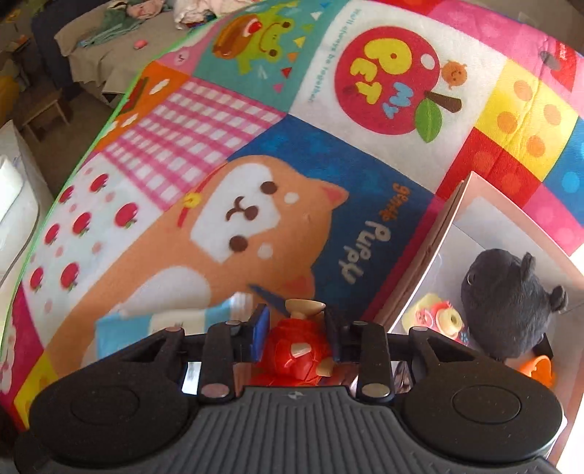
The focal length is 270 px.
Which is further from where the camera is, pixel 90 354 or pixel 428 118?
pixel 428 118

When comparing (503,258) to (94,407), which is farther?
(503,258)

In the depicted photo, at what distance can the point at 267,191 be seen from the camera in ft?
0.832

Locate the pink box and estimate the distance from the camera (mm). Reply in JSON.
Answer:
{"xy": [412, 287], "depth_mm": 142}

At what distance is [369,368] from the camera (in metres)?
0.067

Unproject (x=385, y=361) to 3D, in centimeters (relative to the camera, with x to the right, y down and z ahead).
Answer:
(2.6, 3.3, 7.0)

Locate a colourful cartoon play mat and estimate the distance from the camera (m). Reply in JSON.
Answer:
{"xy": [255, 218], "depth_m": 0.239}

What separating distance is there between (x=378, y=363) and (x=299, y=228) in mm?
174

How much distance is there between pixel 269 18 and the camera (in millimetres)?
280

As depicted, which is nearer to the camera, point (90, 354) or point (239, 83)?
point (90, 354)

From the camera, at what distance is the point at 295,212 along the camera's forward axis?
0.243 metres

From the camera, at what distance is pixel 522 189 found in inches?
8.36

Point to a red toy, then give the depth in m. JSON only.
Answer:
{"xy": [298, 352], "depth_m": 0.129}

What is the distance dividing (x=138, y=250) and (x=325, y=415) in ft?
0.754

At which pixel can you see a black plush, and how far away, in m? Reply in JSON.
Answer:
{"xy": [511, 298], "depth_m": 0.144}

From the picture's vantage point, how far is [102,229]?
23.1cm

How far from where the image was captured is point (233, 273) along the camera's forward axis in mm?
214

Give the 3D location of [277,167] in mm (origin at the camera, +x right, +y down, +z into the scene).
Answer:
(-18, -80, 269)

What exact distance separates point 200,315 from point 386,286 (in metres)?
0.149

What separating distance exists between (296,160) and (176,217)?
0.134 m

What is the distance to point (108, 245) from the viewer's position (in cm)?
22.2
